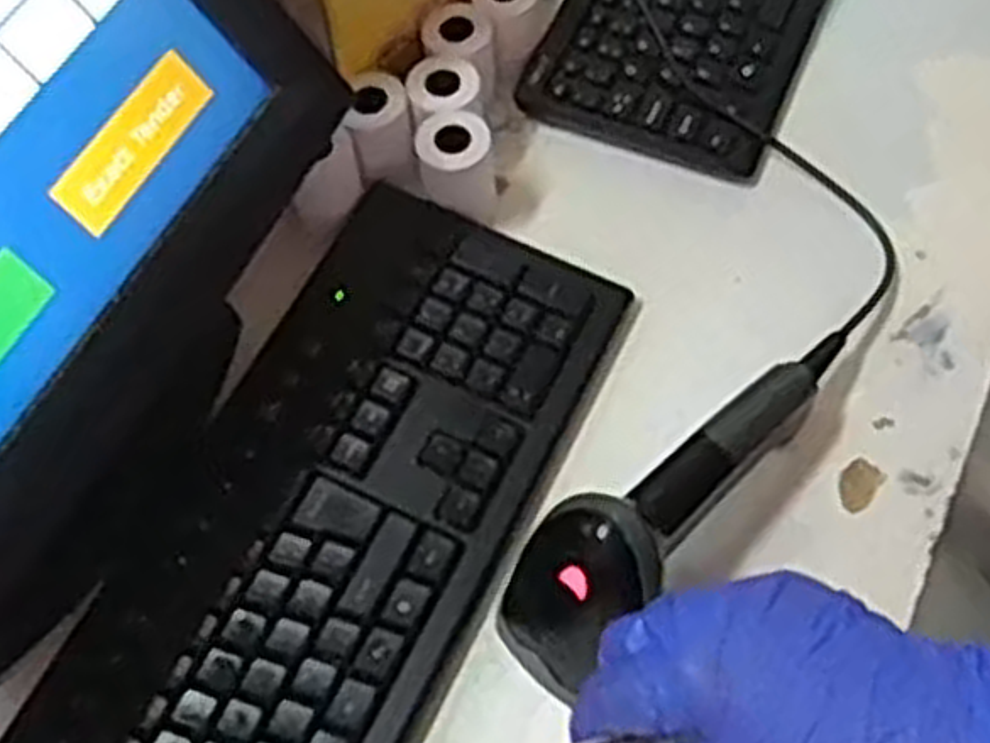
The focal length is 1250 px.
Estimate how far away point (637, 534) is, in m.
0.519
